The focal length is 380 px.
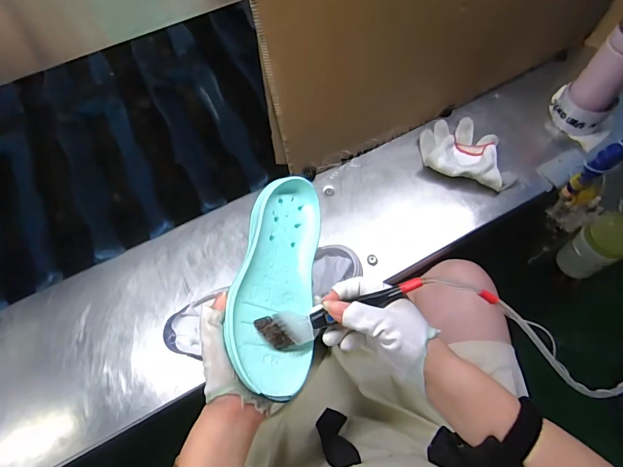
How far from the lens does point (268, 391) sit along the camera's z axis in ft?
1.152

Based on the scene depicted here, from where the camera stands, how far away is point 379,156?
0.654 metres

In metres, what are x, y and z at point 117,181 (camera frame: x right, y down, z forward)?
(-0.384, -0.106, 0.765)

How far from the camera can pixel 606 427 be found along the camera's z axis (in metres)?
1.062

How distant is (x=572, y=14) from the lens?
636 millimetres

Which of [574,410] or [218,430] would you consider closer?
[218,430]

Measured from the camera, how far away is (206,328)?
364 mm

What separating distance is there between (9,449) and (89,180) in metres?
0.432

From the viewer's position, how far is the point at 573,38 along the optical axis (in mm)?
711

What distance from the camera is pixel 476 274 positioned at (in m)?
0.577

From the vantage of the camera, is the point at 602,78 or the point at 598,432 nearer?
the point at 602,78

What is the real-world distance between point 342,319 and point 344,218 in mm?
273

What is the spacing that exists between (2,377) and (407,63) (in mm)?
710

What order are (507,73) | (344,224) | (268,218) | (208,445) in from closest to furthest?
(208,445)
(268,218)
(344,224)
(507,73)

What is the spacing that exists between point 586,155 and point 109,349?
2.534 ft

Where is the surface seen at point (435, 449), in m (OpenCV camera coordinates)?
(0.120, 0.207, 0.387)

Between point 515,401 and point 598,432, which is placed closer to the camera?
point 515,401

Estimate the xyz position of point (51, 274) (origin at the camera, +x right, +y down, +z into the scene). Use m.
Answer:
(-0.414, 0.063, 0.629)

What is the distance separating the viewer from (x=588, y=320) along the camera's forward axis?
1.065 metres

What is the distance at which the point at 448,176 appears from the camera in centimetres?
61.7

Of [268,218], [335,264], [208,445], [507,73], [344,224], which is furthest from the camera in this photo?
[507,73]

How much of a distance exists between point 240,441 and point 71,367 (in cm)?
31.5

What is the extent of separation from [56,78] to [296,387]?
864mm
